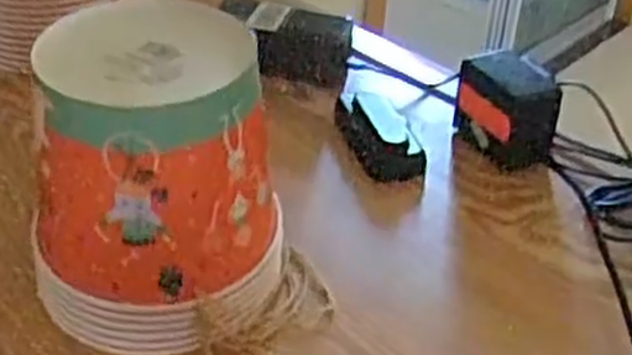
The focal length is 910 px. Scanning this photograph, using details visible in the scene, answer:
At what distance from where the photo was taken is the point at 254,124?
52.7 centimetres

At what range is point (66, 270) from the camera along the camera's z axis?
54.0 centimetres

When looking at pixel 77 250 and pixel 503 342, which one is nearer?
pixel 77 250

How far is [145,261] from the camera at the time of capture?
1.719 feet

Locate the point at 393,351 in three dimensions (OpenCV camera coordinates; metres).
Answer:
(0.050, 0.112, 0.586)

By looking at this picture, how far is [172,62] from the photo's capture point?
0.545 meters

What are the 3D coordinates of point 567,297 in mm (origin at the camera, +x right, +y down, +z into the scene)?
(171, 82, 624)

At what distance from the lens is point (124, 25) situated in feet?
1.825

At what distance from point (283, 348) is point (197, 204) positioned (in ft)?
0.389

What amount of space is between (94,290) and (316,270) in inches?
6.47

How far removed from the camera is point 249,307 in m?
0.594

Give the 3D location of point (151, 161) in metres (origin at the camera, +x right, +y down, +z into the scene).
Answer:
(-0.090, -0.009, 0.494)

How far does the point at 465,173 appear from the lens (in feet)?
2.406

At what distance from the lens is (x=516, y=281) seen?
639 millimetres

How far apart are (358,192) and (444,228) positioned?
0.075 metres

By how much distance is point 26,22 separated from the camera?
1.053 metres

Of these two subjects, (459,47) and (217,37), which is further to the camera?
(459,47)

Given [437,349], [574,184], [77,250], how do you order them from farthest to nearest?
[574,184] > [437,349] > [77,250]

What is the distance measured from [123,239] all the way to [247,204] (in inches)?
3.09

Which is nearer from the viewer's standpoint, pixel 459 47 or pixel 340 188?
pixel 340 188

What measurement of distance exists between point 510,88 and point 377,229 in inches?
6.21

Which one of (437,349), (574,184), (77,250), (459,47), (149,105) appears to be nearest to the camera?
(149,105)

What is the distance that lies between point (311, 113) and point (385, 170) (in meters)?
0.103
